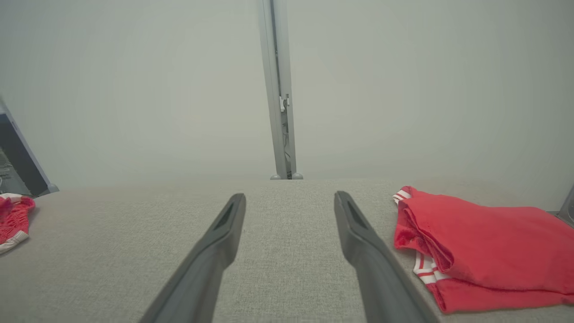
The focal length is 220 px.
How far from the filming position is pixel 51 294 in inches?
9.13

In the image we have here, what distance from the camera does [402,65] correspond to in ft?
1.892

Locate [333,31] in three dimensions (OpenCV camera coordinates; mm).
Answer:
(119, -381, 559)

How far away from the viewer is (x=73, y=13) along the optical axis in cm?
58.4

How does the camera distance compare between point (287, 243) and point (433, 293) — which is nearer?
point (433, 293)

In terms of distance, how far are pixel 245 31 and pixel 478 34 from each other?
58.7 centimetres

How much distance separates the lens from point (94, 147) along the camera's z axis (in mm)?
783

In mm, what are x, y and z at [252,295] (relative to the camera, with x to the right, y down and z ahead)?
(-34, 113, 216)

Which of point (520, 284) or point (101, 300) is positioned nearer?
point (520, 284)

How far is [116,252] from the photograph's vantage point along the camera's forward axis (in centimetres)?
28.3

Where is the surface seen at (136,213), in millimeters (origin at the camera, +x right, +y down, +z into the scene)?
(-254, 56, 369)

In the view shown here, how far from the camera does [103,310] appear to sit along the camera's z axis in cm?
21.3

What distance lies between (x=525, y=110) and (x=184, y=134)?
101.8cm

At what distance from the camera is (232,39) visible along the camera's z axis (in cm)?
58.9

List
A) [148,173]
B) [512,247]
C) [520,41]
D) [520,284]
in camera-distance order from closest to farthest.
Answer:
1. [520,284]
2. [512,247]
3. [520,41]
4. [148,173]

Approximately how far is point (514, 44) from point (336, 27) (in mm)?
450

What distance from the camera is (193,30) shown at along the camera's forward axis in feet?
1.920

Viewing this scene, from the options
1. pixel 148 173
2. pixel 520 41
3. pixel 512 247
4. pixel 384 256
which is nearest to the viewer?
pixel 384 256

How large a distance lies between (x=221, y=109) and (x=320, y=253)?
57.2cm

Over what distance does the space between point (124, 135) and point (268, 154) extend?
0.500 m

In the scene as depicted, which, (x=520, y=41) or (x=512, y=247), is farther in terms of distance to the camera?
(x=520, y=41)

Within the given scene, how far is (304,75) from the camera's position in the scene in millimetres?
617

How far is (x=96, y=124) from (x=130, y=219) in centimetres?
60.9
